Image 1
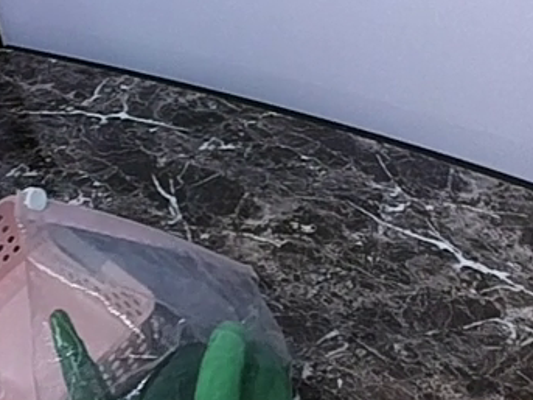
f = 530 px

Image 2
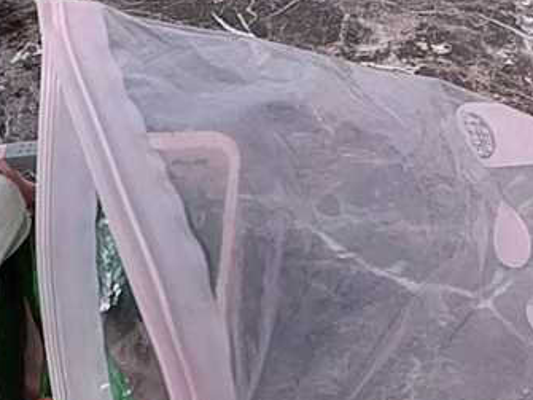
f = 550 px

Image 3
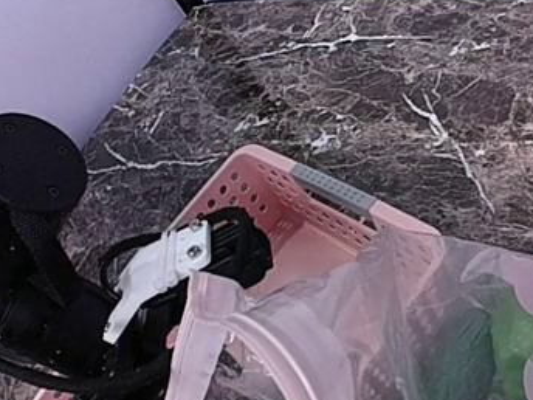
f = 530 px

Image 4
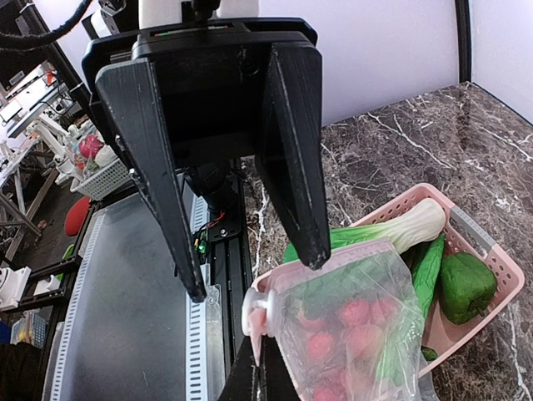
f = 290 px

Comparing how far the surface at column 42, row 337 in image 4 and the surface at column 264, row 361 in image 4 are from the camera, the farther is the surface at column 42, row 337 in image 4.
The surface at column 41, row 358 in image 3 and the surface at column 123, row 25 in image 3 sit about 685 millimeters from each other.
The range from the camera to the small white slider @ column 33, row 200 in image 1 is 322 millimeters.
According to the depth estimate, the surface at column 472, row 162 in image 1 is 648 millimeters from the camera.
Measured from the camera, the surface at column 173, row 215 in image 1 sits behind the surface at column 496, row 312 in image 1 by 85 millimeters.
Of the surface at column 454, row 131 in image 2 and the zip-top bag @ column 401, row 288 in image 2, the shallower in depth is the zip-top bag @ column 401, row 288 in image 2.
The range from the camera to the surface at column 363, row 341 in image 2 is 305 millimeters.
